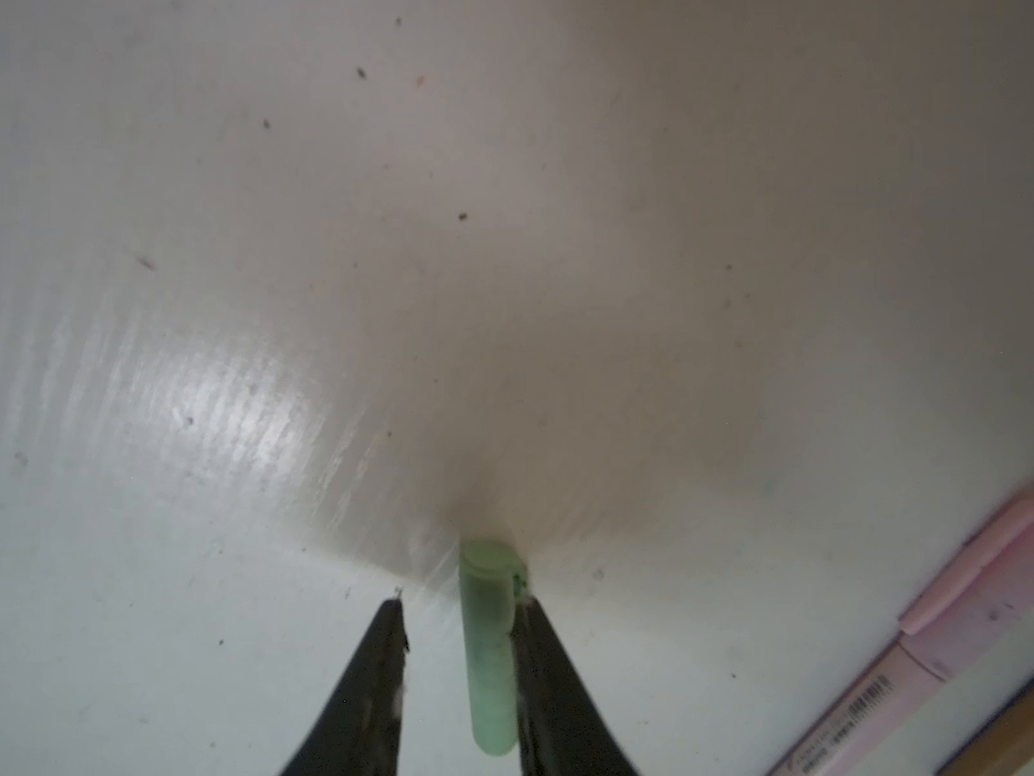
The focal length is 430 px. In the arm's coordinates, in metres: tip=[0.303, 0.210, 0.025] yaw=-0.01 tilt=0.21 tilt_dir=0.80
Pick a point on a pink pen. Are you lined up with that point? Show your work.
Pink pen: pixel (958, 618)
Going straight down, the gripper lands at: (446, 571)
Offset right in the picture ≈ 0.154 m
Offset up in the picture ≈ -0.028 m
Picture right, in the arm's axes = (cos(yaw), sin(yaw)) = (cos(-0.01), sin(-0.01)) = (1.000, -0.010)
Picture up, in the arm's axes = (-sin(yaw), cos(yaw)) = (0.010, 1.000)
Move = offset right * picture right + offset up * picture up = 0.154 * (1.000, -0.010) + (-0.028) * (0.010, 1.000) = (0.154, -0.030) m
New position = tip + move = (0.303, 0.210) + (0.154, -0.030) = (0.457, 0.180) m
Length of the move = sqrt(0.154^2 + (-0.030)^2) = 0.157 m
Lined up (within 0.02 m)? 0.157 >= 0.02, so no
